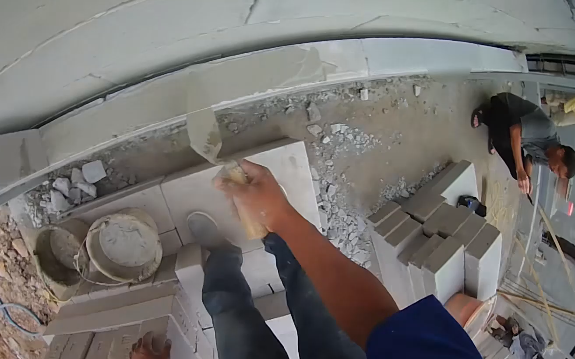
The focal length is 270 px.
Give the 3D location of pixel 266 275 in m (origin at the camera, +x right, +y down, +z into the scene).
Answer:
(-0.086, 0.431, 1.154)

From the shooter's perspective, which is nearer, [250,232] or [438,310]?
[438,310]

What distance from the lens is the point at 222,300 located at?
0.70 meters

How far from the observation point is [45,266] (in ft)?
2.26

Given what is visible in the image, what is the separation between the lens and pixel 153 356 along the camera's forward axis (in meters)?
0.47

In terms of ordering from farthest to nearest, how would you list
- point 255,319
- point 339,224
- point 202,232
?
point 339,224
point 202,232
point 255,319

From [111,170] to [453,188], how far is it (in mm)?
1887

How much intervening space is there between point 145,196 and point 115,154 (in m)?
0.28

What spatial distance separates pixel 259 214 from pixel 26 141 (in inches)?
22.00

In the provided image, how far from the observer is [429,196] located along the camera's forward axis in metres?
1.44

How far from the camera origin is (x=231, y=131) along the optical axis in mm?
1181

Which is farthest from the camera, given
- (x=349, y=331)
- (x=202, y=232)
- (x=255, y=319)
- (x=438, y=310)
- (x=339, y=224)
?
(x=339, y=224)

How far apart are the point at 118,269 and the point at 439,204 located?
160.6cm

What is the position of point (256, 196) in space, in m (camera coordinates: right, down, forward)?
(-0.045, 0.025, 0.394)

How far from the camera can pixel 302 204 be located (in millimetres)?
1107

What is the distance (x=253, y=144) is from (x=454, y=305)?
4.153 feet

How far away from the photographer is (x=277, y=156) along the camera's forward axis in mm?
1082

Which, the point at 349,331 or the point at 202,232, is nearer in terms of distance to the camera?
the point at 349,331

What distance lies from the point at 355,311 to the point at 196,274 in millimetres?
654

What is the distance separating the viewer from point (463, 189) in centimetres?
142.4

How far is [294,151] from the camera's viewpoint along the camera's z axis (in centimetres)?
109.0

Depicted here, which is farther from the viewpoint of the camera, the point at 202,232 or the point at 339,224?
the point at 339,224

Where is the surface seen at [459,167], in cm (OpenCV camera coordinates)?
(116.3, -9.9, 153.7)
